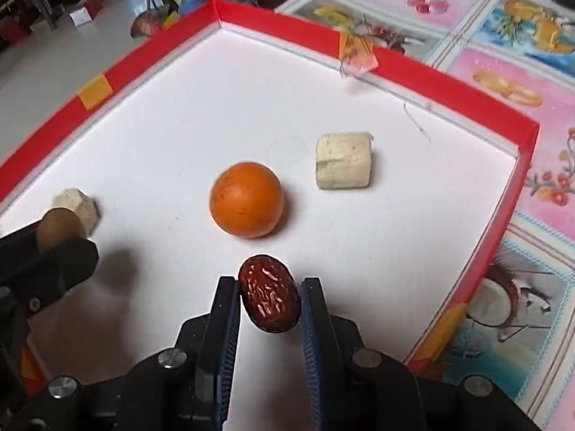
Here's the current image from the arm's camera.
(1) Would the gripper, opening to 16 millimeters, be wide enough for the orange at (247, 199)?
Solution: No.
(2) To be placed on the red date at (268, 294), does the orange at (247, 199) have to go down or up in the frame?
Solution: Down.
